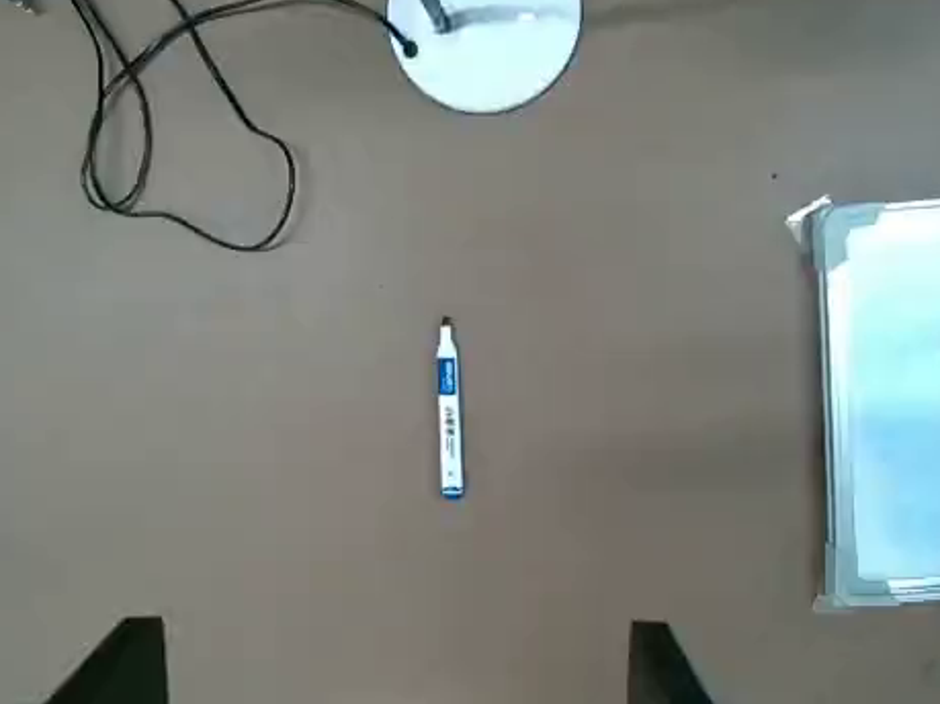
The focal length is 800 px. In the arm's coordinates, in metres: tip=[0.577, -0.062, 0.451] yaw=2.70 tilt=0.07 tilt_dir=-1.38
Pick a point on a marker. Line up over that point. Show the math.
Marker: pixel (447, 353)
Spot straight below the gripper: (466, 398)
Gap right in the picture ≈ -0.014 m
Gap up in the picture ≈ 0.034 m
Picture right, in the arm's axes = (cos(yaw), sin(yaw)) = (cos(2.70), sin(2.70)) = (-0.904, 0.427)
Picture up, in the arm's axes = (-sin(yaw), cos(yaw)) = (-0.427, -0.904)
Move = gap right × picture right + gap up × picture up = -0.014 × (-0.904, 0.427) + 0.034 × (-0.427, -0.904) = (-0.002, -0.037) m
Target = tip + move = (0.577, -0.062) + (-0.002, -0.037) = (0.575, -0.099) m
Length of the move = √((-0.002)² + (-0.037)²) = 0.037 m
Lined up before moving (within 0.02 m)? 0.037 ≥ 0.02, so no
